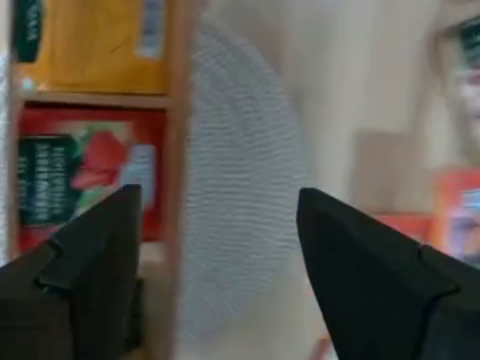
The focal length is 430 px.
Estimate depth: the strawberry tea sachet at (90, 150). Measure in millimeters.
Answer: It's about 199 mm away.
How far across, left or right, is the strawberry tea sachet at (90, 150) from the jaws in millimeters?
Answer: Just about 56 mm to the left.
